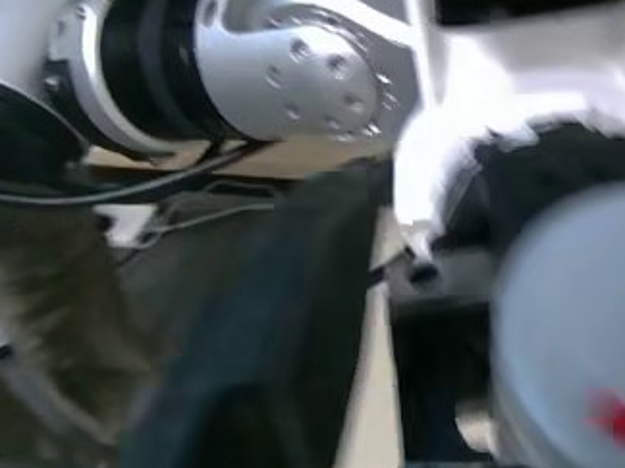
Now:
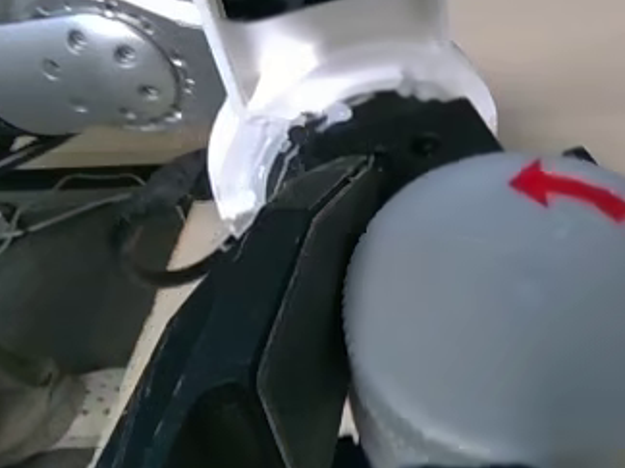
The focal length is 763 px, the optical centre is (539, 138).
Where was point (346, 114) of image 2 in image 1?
[532, 139]
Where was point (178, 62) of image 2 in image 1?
[383, 78]
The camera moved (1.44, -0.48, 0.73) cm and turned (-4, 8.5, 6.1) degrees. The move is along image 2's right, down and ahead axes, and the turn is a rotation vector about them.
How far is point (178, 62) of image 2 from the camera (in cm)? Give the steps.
Match in image 1: (383, 78)
Lens distortion: small
Corrected for the turn = (383, 78) rotated by (4, -8.5, -6.1) degrees = (250, 44)
Disparity in x = 250 - 178 = 72 px
Pixels from centre = 250 - 539 = -289 px
Depth = (focal length * move right - pixels from centre * move ahead) / disparity = (763 * 1.44 - (-289) * 0.73) / 72 = (1098.72 - (-210.97)) / 72 = 1309.69 / 72 = 18.2 cm
